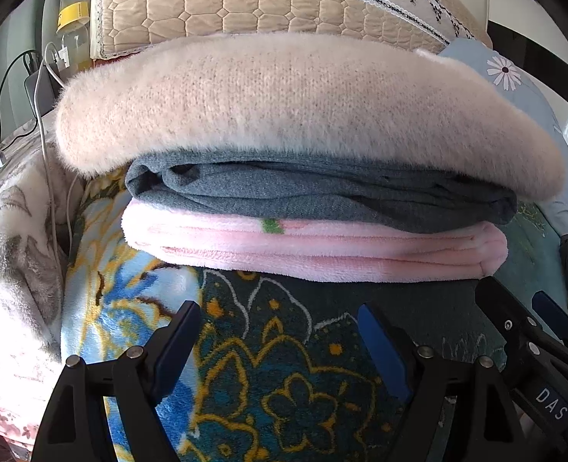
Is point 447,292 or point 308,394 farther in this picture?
point 447,292

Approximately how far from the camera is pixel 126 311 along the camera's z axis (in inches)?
4.28

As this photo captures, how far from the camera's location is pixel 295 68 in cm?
6.6

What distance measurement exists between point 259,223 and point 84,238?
0.153 meters

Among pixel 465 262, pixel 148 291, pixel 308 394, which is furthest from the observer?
pixel 465 262

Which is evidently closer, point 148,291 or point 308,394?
point 308,394

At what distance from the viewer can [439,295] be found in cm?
14.5

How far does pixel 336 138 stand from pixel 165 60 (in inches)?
2.95

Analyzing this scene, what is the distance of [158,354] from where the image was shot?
66 mm

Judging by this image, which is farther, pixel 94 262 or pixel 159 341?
pixel 94 262

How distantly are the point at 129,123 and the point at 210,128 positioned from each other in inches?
1.37

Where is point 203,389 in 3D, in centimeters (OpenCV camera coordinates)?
(-3.9, 7.6, 9.1)

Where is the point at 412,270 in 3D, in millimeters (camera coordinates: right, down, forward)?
(89, 26, 144)

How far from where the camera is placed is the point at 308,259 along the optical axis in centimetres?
13.4

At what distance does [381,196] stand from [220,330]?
111 millimetres

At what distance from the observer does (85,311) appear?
0.337ft

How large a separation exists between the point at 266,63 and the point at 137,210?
0.103 metres

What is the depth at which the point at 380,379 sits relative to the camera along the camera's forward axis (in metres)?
0.102

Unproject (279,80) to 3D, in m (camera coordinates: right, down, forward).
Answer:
(-0.001, -0.050, 0.067)

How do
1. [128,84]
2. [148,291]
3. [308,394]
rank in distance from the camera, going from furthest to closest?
[148,291] > [308,394] > [128,84]

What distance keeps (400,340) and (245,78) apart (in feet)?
0.360

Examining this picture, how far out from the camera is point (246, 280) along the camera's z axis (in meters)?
0.137

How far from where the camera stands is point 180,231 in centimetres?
11.8
